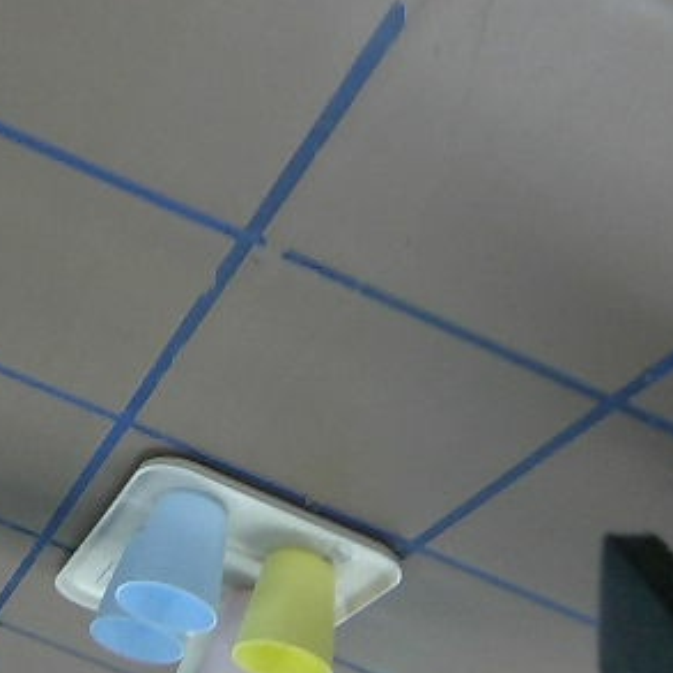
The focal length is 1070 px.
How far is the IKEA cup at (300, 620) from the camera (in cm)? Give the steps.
Actual size: about 6.4 cm
Edge pixels: (251, 604), (334, 631)
Size in the image = sqrt((334 - 251)^2 + (631 - 604)^2) = 87 px
Depth = focal length * actual size / size in the image = 1070 * 6.4 / 87 = 78.7 cm
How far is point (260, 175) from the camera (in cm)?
56.4
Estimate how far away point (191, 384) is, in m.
0.716
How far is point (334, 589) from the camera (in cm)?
83.0
